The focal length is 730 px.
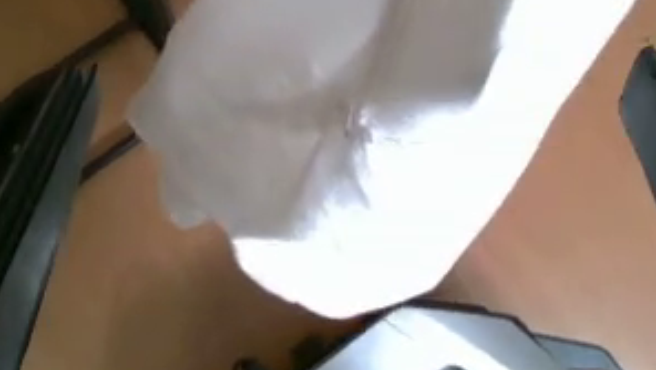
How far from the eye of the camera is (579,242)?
1202mm

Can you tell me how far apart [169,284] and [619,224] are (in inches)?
28.84

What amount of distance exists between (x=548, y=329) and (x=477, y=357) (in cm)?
31.3

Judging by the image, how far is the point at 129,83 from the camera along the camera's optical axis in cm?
114.9

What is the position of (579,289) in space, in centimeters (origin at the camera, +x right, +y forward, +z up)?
(40.1, 119.1, -16.3)

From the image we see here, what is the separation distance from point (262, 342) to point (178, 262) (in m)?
0.177

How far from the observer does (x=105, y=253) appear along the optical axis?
112.0cm

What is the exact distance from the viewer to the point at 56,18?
1.162m

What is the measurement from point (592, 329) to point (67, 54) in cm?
95.1

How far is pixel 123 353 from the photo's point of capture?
3.617ft

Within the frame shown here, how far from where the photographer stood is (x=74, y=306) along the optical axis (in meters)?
1.105

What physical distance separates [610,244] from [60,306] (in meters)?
0.873

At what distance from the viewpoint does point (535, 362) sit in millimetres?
926

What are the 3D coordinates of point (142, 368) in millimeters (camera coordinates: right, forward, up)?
(-278, 1102, -271)

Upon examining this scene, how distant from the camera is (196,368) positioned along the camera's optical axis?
3.640 ft

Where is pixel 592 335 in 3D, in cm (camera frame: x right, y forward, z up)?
(41.6, 118.2, -23.4)

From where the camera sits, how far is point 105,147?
1.133 m
